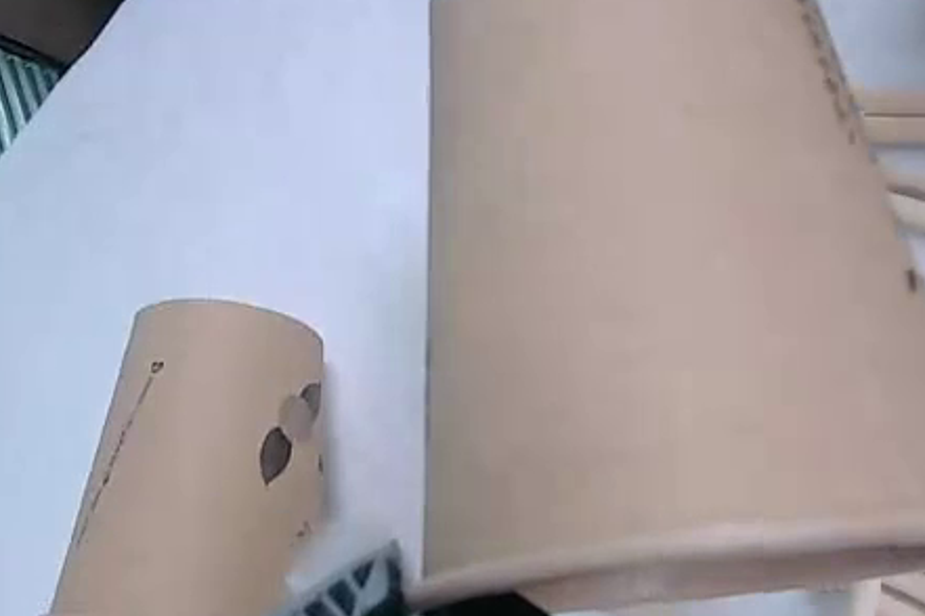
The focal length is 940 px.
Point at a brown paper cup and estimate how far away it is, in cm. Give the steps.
Position in the image: (202, 493)
Endpoints: (98, 450), (316, 519)
Span in pixels = √((316 - 98)² + (519 - 450)²) = 229 px
Physical span ≈ 5.7 cm
Distance from the camera = focal length · physical span / span in pixels = 940 · 5.7 / 229 = 23.4 cm
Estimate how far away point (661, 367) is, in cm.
9.6
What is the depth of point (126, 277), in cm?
33.9
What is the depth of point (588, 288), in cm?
10.3
